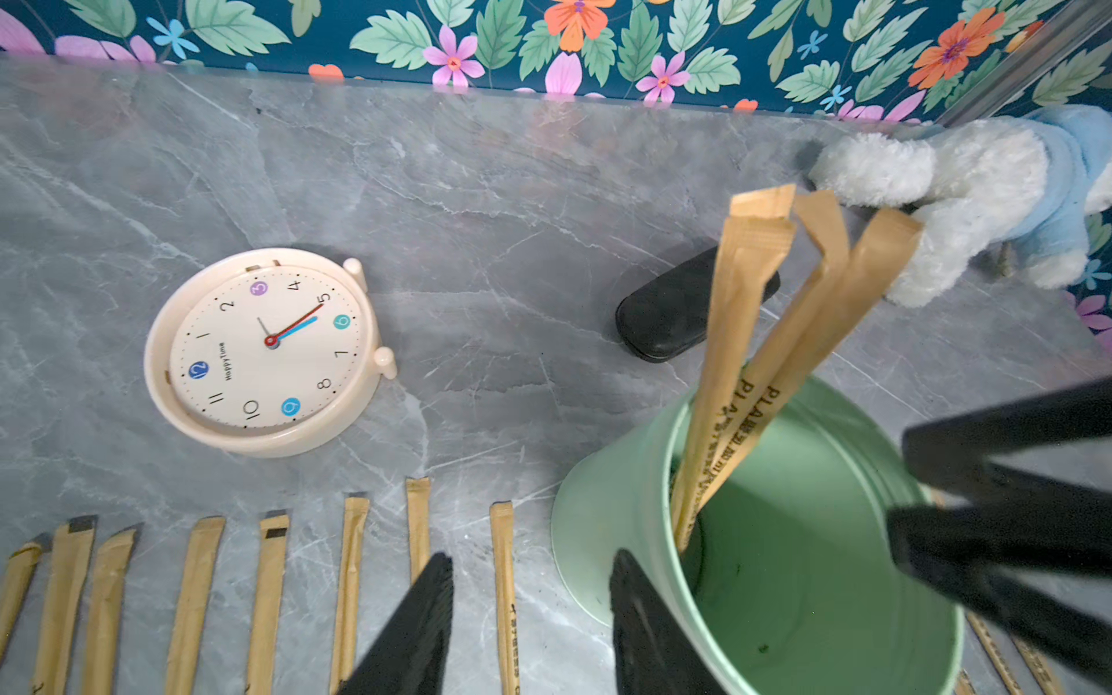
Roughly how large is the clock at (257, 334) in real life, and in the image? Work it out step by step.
True span ≈ 12.9 cm
Edge pixels: (229, 257), (300, 452)
Span in pixels = √((300 − 229)² + (452 − 257)²) = 208 px
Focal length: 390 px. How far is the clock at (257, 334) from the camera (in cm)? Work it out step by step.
Depth = focal length × true span ÷ span in pixels = 390 × 12.9 ÷ 208 = 24.2 cm
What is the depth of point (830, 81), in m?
0.496
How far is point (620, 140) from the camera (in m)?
0.421
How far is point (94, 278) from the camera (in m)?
0.268
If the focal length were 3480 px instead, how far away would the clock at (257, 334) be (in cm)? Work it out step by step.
Depth = focal length × true span ÷ span in pixels = 3480 × 12.9 ÷ 208 = 215.8 cm
